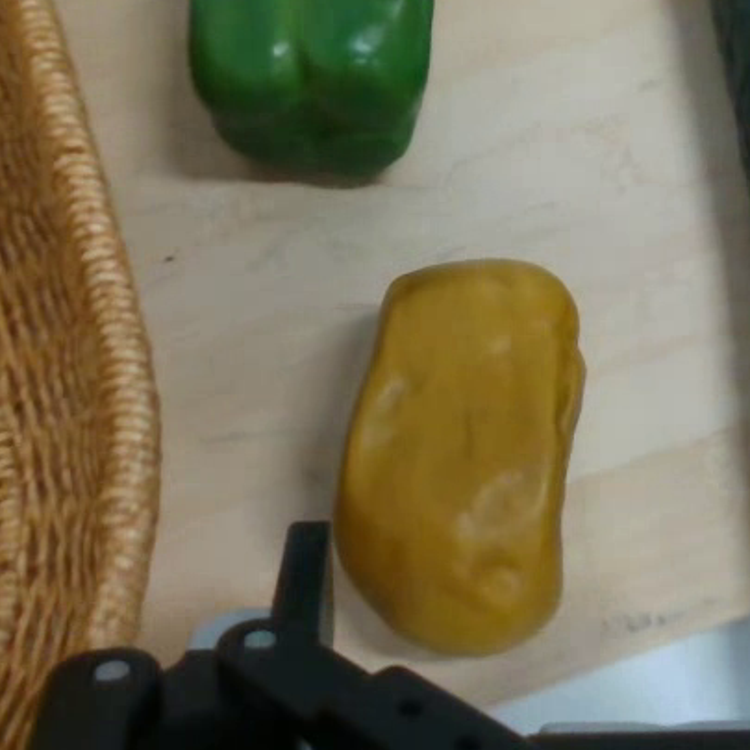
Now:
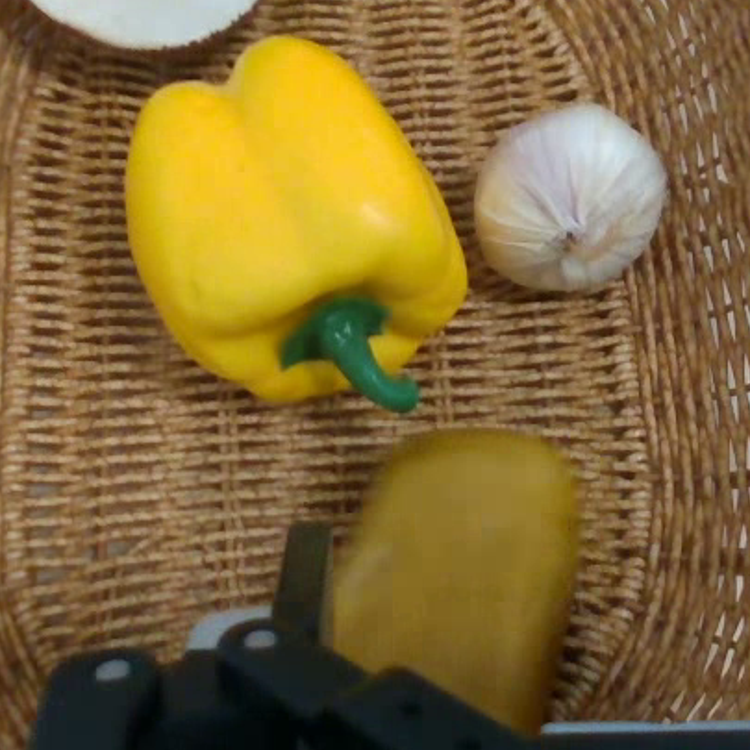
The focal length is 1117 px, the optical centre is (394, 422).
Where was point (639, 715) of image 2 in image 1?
[8, 741]
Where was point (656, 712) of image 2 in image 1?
[19, 734]
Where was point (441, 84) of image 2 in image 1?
out of view
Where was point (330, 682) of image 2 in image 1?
on the gripper
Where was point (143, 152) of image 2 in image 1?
out of view
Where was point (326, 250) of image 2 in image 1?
out of view
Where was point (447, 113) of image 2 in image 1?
out of view
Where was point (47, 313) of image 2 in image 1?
out of view
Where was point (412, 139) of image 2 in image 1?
out of view
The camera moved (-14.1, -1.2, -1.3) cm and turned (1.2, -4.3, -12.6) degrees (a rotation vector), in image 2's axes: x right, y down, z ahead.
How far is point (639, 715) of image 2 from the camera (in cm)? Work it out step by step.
Match in image 1: (8, 741)
Lens distortion: small
Corrected for the turn = (8, 741) rotated by (-1.2, 4.3, 12.6) degrees = (36, 677)
Shift in x = 36 - 639 = -603 px
Pixels from centre = 36 - 394 = -358 px
Depth = (focal length * move right - pixels from centre * move ahead) / shift = (1117 * (-14.1) - (-358) * (-1.3)) / (-603) = (-15749.7 - 465.4) / (-603) = -16215.1 / (-603) = 26.9 cm
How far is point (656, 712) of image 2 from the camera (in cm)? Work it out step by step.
Match in image 1: (19, 734)
Lens distortion: small
Corrected for the turn = (19, 734) rotated by (-1.2, 4.3, 12.6) degrees = (48, 673)
Shift in x = 48 - 656 = -608 px
Pixels from centre = 48 - 394 = -346 px
Depth = (focal length * move right - pixels from centre * move ahead) / shift = (1117 * (-14.1) - (-346) * (-1.3)) / (-608) = (-15749.7 - 449.8) / (-608) = -16199.5 / (-608) = 26.6 cm
